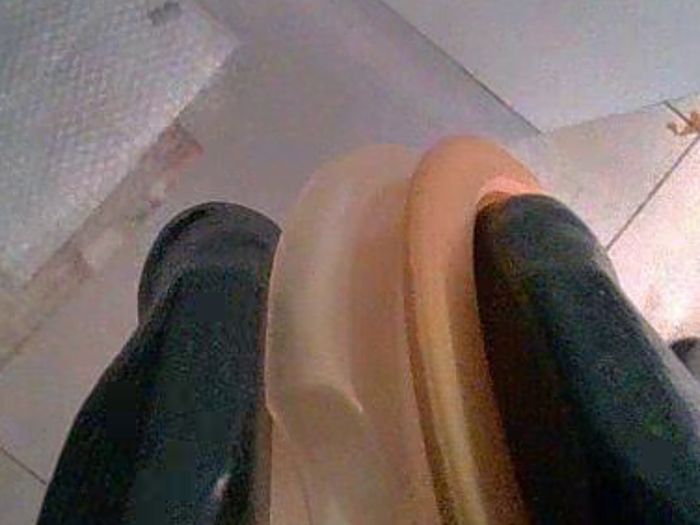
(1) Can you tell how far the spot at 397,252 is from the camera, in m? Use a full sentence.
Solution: The camera is separated from the spot at 397,252 by 0.080 m.
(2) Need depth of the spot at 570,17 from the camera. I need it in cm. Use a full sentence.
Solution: From the viewpoint of this photo, the spot at 570,17 is 38.9 cm away.
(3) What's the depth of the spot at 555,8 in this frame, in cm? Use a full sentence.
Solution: The spot at 555,8 sits 39.1 cm from the camera.
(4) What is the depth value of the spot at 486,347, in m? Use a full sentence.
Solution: The depth of the spot at 486,347 is 0.073 m.
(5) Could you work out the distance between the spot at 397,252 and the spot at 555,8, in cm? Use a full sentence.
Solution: The distance from the spot at 397,252 to the spot at 555,8 is 35.5 cm.
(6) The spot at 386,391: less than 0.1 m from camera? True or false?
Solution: true
